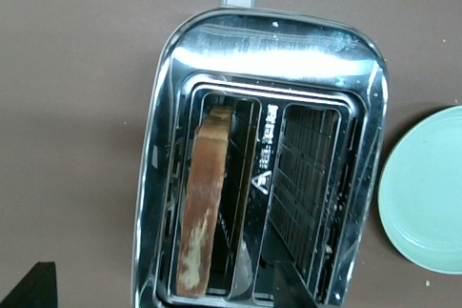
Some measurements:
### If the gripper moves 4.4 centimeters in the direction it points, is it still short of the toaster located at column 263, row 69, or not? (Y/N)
Y

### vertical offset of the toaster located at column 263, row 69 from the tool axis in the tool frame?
up by 9.4 centimeters

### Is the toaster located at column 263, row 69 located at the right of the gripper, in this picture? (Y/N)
Y

